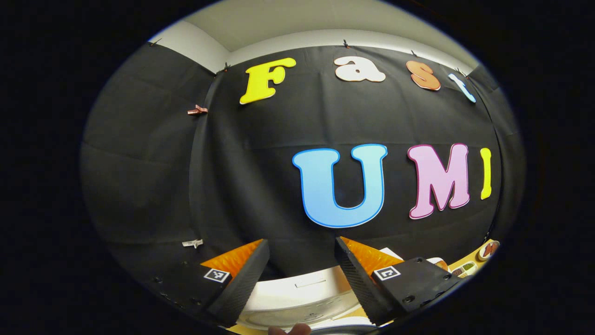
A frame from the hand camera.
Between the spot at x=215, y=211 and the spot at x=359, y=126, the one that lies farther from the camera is the spot at x=215, y=211.
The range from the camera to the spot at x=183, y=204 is 51.3 centimetres.
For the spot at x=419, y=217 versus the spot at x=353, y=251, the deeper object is the spot at x=419, y=217.
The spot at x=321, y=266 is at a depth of 45.0 centimetres.
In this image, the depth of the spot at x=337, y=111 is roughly 49.6 centimetres.
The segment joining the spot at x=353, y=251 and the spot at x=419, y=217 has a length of 49.9 centimetres.
